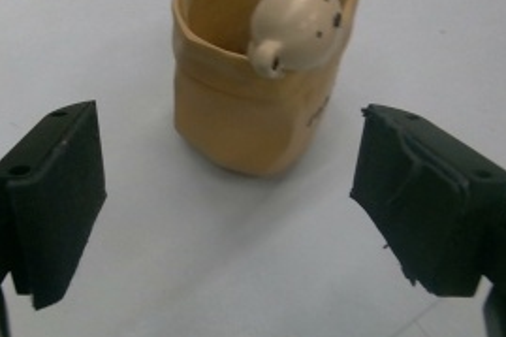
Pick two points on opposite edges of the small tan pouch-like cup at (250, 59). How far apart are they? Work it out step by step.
Physical size ≈ 6.2 cm
Edge pixels: (175, 59), (339, 59)
Size in the image = 339 - 175 = 164 px
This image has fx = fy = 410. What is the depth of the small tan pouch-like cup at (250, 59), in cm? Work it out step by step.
Depth = focal length × physical size / size in the image = 410 × 6.2 / 164 = 15.5 cm
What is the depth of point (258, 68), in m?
0.121
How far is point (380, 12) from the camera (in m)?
0.243
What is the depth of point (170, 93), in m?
0.226
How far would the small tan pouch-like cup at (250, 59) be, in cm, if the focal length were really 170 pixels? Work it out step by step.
Depth = focal length × physical size / size in the image = 170 × 6.2 / 164 = 6.4 cm
